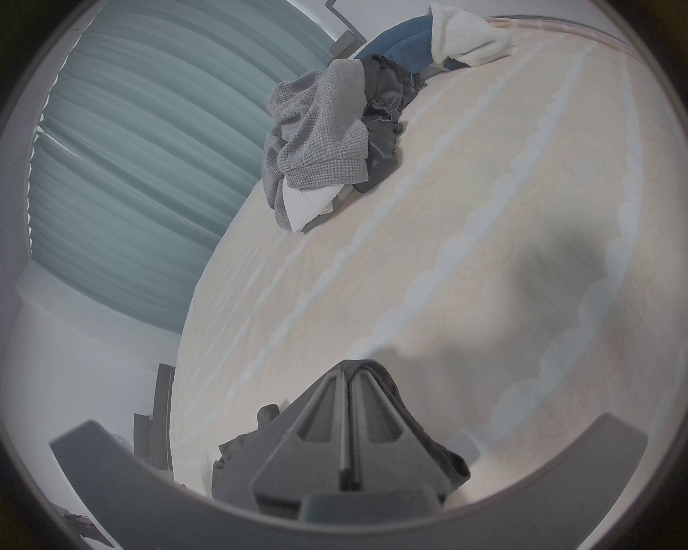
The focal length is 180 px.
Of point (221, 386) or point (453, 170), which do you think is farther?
point (221, 386)

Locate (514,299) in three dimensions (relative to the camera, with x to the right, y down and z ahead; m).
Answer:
(0.081, 0.011, 0.068)

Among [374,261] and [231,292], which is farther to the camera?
[231,292]

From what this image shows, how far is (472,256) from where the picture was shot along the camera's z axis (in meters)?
0.09

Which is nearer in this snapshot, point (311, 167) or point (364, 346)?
point (364, 346)

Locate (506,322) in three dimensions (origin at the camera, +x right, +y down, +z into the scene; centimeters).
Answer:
(7.6, 2.2, 6.8)

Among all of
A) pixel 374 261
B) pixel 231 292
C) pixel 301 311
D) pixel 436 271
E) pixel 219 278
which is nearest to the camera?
pixel 436 271

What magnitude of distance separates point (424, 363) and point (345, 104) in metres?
0.23

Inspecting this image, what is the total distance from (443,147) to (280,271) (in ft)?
0.74

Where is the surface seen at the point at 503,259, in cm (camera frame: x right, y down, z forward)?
(8.3, -0.8, 7.8)

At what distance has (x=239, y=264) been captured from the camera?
1.357 feet

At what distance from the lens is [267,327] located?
0.20m

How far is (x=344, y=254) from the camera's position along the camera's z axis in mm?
163

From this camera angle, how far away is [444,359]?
0.08 meters

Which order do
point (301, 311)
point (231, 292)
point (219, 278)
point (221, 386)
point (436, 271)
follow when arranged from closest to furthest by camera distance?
point (436, 271)
point (301, 311)
point (221, 386)
point (231, 292)
point (219, 278)

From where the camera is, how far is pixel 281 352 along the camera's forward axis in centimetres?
16.9

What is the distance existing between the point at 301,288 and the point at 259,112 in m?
1.39

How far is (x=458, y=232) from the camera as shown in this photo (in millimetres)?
101

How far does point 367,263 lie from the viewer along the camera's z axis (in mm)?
142

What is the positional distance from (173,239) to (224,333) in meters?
1.55

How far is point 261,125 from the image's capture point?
3.153 feet

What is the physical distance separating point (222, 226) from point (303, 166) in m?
1.54

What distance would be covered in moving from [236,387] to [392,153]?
1.104 feet
